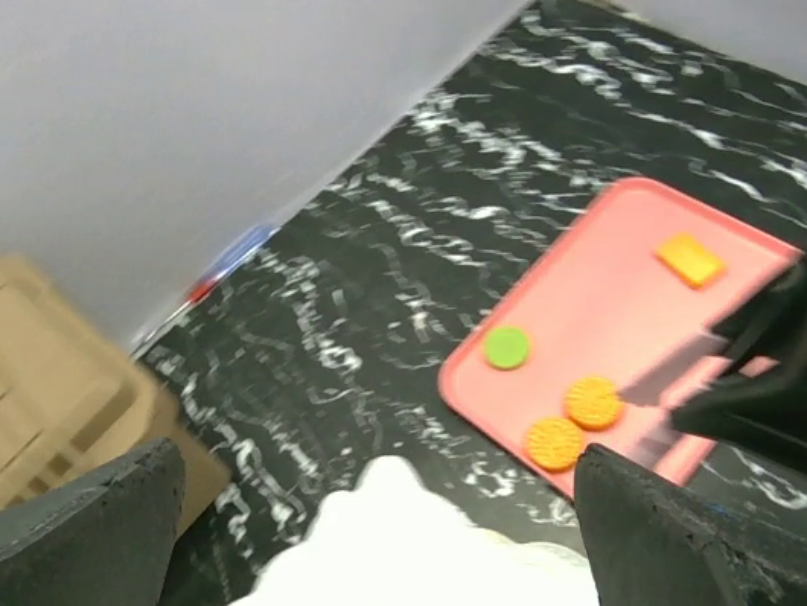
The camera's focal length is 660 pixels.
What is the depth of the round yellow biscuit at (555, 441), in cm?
56.2
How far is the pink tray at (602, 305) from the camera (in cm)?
63.4
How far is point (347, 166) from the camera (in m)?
0.768
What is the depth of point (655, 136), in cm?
68.7
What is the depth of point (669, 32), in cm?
75.1
